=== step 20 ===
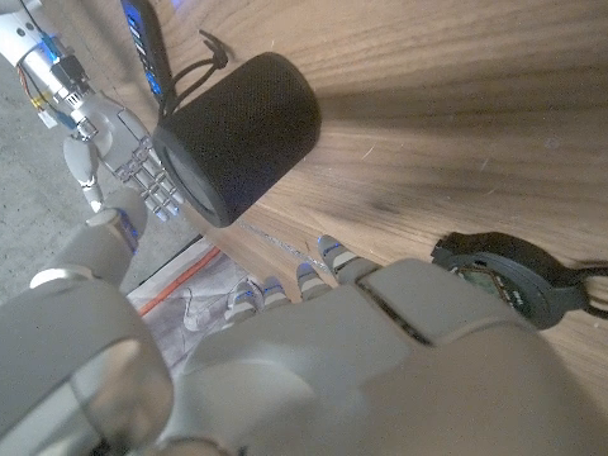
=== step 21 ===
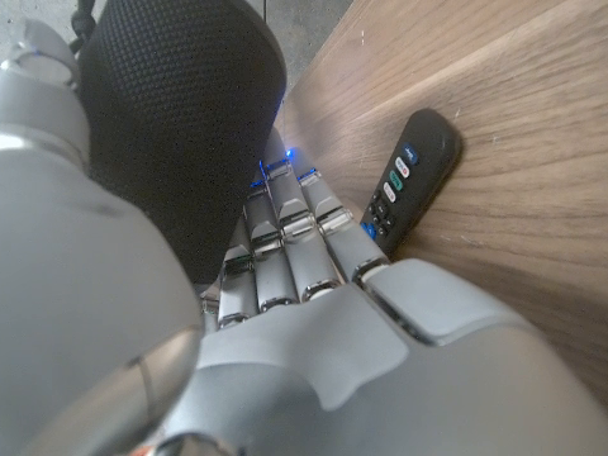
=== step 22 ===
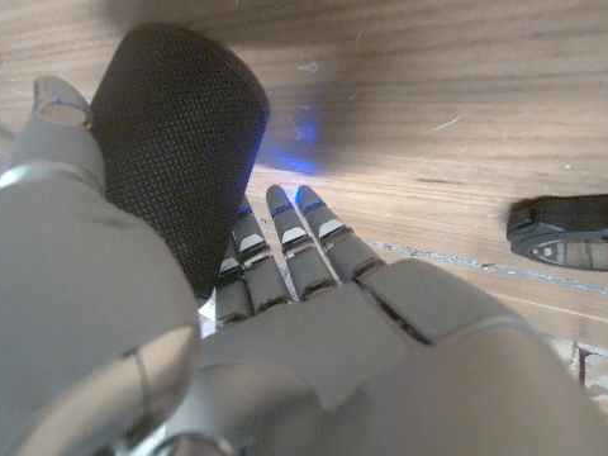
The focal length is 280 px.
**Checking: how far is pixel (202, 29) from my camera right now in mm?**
112 mm.

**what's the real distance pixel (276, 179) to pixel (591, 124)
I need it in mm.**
About 165 mm.

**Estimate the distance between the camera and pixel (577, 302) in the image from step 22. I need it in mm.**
Estimated at 292 mm.

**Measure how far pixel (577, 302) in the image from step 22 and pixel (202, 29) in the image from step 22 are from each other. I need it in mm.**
About 365 mm apart.

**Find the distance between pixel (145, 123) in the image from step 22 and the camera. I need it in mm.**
Roughly 93 mm.

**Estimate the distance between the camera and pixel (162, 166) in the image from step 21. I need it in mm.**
Somewhere near 83 mm.

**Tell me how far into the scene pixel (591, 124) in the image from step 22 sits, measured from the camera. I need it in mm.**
It's roughly 118 mm from the lens.

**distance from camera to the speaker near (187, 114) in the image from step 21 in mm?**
Around 80 mm.

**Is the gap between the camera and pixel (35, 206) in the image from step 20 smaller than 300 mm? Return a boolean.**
False

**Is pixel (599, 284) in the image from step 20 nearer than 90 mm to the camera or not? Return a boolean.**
False

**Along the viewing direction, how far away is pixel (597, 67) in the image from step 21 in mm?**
About 122 mm.

